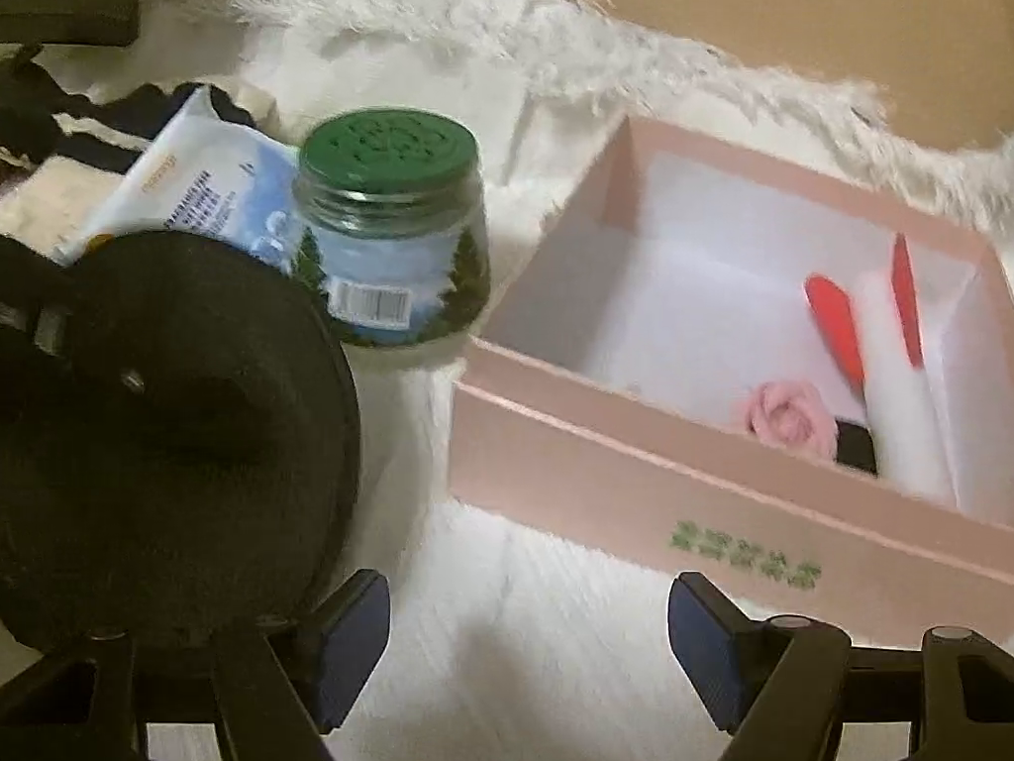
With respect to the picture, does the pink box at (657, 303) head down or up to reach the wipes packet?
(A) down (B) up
(B) up
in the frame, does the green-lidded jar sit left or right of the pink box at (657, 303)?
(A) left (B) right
(A) left
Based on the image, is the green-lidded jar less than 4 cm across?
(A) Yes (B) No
(B) No
